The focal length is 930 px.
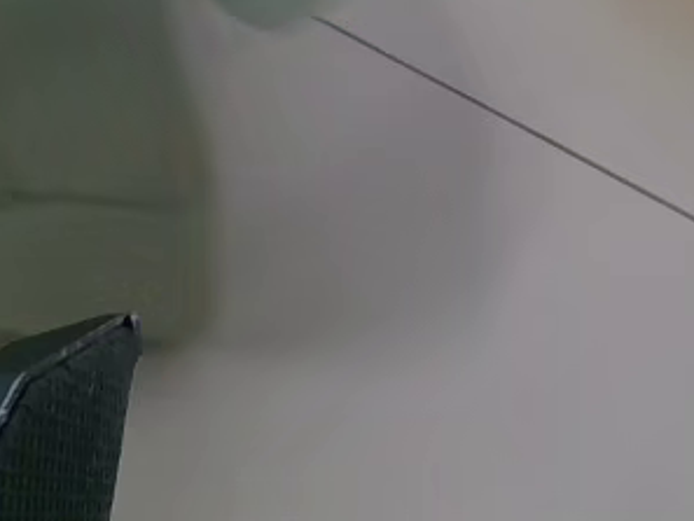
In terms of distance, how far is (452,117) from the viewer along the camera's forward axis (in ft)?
1.050

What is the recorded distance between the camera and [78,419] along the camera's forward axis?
0.084 m

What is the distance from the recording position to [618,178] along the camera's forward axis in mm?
312

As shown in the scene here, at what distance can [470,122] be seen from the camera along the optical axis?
1.047ft

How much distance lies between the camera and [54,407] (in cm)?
7.9
